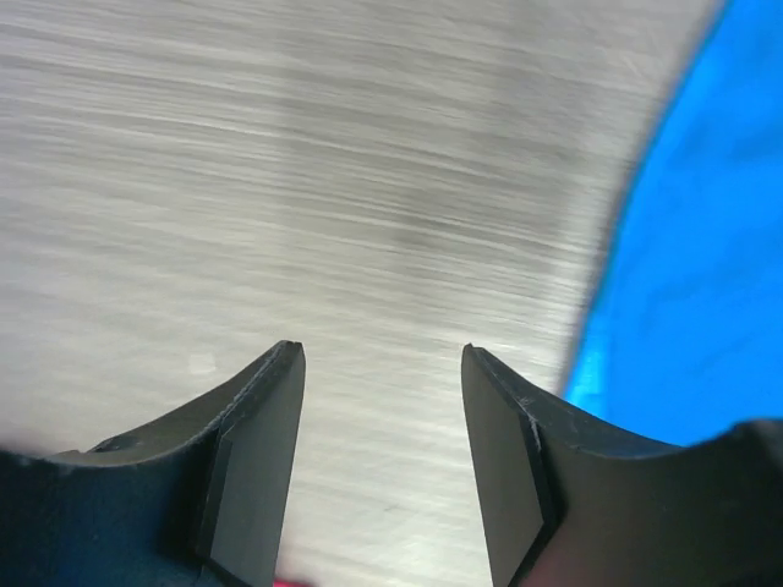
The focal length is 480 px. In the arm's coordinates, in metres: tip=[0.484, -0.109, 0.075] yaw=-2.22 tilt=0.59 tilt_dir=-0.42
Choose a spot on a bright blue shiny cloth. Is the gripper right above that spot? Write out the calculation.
Bright blue shiny cloth: at (680, 351)
Where the gripper would land: (405, 295)
Offset right in the image ~ 0.115 m
Offset up in the image ~ -0.019 m
Image right, in the arm's axes = (cos(yaw), sin(yaw)) = (cos(-2.22), sin(-2.22)) = (-0.605, -0.797)
Image up, in the arm's axes = (-sin(yaw), cos(yaw)) = (0.797, -0.605)
Move = offset right * image right + offset up * image up = 0.115 * (-0.605, -0.797) + (-0.019) * (0.797, -0.605) = (-0.085, -0.080) m
New position = tip + move = (0.484, -0.109) + (-0.085, -0.080) = (0.399, -0.189) m
Distance to move = sqrt((-0.085)**2 + (-0.080)**2) = 0.117 m
Lined up (within 0.02 m)? 0.117 >= 0.02, so no
